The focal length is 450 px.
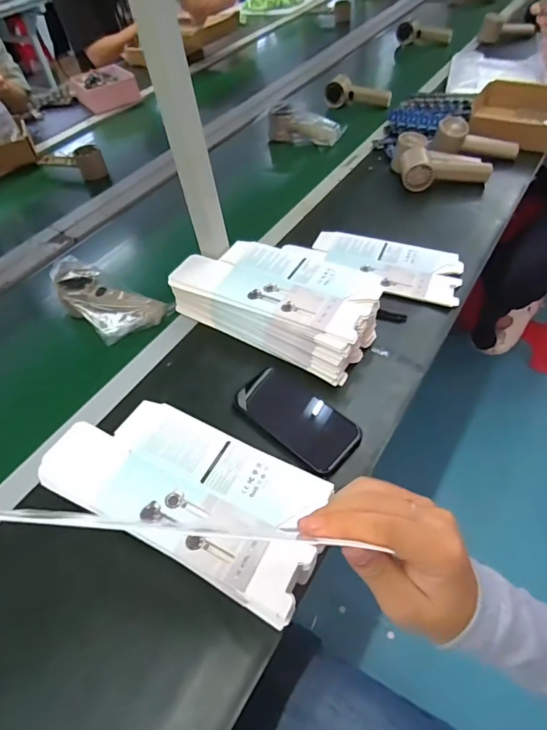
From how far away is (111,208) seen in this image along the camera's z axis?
0.89 metres

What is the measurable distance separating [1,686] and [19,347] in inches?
17.51

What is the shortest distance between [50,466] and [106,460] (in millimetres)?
58

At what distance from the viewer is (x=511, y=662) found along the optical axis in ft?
0.86

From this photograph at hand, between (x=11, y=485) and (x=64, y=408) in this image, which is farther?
(x=64, y=408)

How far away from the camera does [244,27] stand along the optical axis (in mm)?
1741

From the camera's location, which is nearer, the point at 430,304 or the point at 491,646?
the point at 491,646

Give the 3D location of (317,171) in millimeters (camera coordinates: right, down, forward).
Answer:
(93, -408, 954)

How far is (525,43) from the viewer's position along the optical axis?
1289 mm

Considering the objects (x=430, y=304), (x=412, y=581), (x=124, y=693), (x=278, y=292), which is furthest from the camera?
(x=430, y=304)

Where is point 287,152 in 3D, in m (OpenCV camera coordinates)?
(0.032, -0.480, 1.020)

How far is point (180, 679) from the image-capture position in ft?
1.24

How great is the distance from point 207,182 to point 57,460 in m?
0.37

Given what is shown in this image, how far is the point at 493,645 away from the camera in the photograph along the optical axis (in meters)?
0.26

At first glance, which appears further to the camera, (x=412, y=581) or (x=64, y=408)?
(x=64, y=408)

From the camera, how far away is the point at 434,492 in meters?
1.35

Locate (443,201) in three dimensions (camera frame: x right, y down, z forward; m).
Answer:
(0.316, -0.302, 0.836)

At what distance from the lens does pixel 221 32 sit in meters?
1.45

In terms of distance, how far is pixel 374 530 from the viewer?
22.9 centimetres

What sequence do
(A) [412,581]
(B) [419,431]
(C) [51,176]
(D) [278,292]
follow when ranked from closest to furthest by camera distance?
(A) [412,581], (D) [278,292], (C) [51,176], (B) [419,431]

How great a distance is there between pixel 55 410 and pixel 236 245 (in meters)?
0.35

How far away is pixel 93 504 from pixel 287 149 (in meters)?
0.89

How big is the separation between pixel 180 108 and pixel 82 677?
0.55 meters
